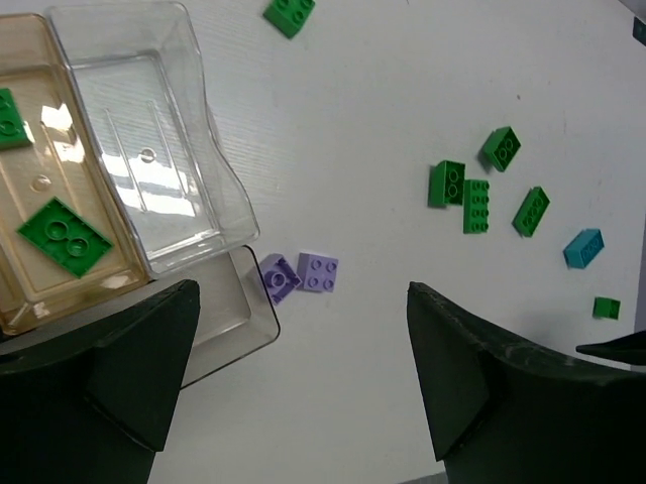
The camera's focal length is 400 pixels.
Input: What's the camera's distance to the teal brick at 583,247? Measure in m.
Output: about 0.568 m
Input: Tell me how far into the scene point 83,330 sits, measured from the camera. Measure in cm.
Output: about 9.5 cm
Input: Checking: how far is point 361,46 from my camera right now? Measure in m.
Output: about 0.390 m
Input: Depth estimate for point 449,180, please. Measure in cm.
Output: about 43.2 cm
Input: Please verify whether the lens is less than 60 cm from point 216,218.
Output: yes
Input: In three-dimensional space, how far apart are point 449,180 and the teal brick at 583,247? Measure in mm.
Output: about 287 mm
